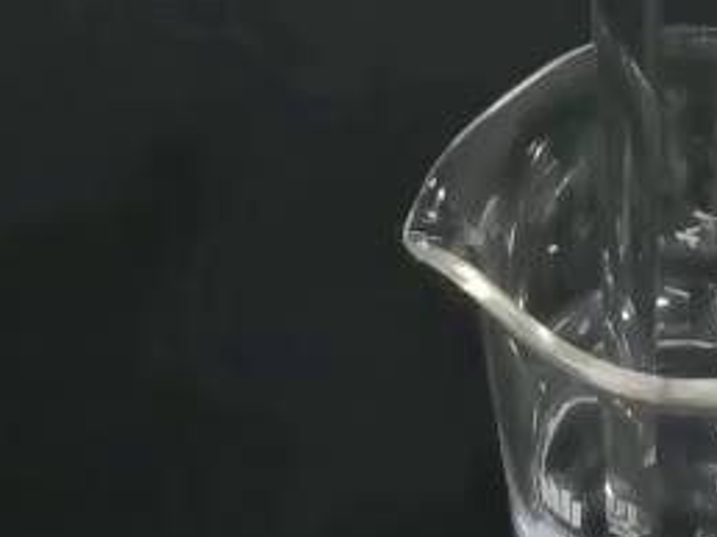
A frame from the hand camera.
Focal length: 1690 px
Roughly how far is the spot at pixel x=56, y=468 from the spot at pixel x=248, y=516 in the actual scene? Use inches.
1.6 in

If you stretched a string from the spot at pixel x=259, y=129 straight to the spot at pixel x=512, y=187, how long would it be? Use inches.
5.2 in

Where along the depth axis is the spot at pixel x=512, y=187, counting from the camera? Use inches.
10.4 in

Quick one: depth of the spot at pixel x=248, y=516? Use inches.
13.0 in

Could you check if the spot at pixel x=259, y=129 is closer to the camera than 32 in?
Yes

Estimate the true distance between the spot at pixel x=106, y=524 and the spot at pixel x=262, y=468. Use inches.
1.2 in

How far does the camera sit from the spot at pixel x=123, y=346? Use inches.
14.1 in

